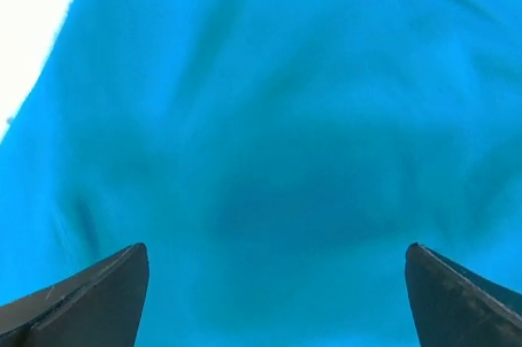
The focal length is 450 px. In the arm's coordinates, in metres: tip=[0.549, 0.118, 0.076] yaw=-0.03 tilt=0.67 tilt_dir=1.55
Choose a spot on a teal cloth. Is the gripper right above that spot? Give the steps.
Teal cloth: at (274, 100)
Spot straight below the gripper: (277, 218)
Gap right in the image ≈ -0.001 m
Gap up in the image ≈ 0.050 m
Image right, in the arm's axes = (cos(yaw), sin(yaw)) = (cos(-0.03), sin(-0.03)) = (1.000, -0.030)
Image up, in the arm's axes = (-sin(yaw), cos(yaw)) = (0.030, 1.000)
Move = gap right × image right + gap up × image up = -0.001 × (1.000, -0.030) + 0.050 × (0.030, 1.000) = (0.001, 0.050) m
Goal = tip + move = (0.549, 0.118) + (0.001, 0.050) = (0.550, 0.168) m
Length of the move = √(0.001² + 0.050²) = 0.050 m
Lined up (within 0.02 m)? 0.050 ≥ 0.02, so no
